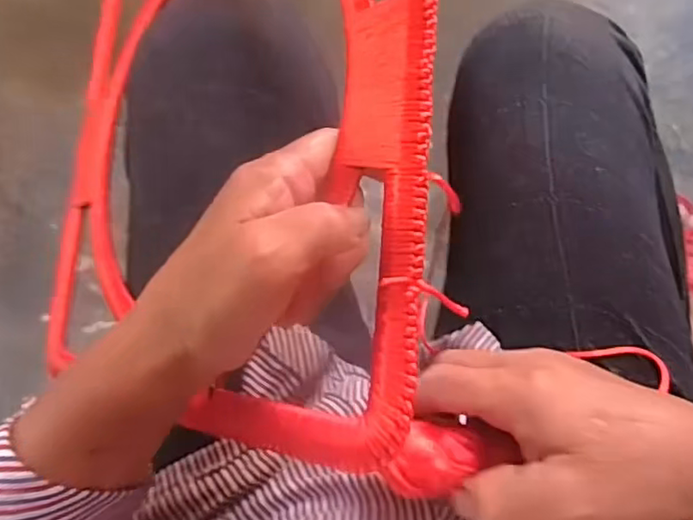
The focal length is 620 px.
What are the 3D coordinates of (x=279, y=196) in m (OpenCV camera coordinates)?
(-0.027, -0.028, 0.264)

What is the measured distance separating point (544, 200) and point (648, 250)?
74 millimetres

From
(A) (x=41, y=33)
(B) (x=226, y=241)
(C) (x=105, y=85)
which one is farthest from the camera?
(A) (x=41, y=33)

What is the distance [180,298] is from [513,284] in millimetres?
214

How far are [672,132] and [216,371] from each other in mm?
656

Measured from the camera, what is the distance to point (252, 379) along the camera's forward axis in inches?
15.32

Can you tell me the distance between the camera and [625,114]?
39.0 centimetres

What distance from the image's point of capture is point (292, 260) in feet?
0.796

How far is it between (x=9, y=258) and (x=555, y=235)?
2.501ft

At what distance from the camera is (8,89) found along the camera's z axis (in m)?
0.928

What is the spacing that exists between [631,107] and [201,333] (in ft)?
1.052

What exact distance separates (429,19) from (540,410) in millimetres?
175

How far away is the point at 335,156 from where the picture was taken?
0.287 meters

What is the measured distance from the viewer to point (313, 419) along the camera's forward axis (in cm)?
28.4

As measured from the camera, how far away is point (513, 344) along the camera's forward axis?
377 millimetres

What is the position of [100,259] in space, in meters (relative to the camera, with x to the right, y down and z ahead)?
(-0.163, -0.003, 0.437)

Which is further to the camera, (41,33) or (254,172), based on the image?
(41,33)

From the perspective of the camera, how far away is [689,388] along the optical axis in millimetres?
379

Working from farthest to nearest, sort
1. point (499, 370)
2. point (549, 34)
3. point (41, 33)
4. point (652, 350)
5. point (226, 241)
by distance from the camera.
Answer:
point (41, 33) → point (549, 34) → point (652, 350) → point (499, 370) → point (226, 241)

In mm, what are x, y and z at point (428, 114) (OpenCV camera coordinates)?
(35, -62, 256)

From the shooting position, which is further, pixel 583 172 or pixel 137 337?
pixel 583 172

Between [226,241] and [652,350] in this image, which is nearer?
[226,241]

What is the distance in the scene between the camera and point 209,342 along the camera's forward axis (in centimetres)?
25.2
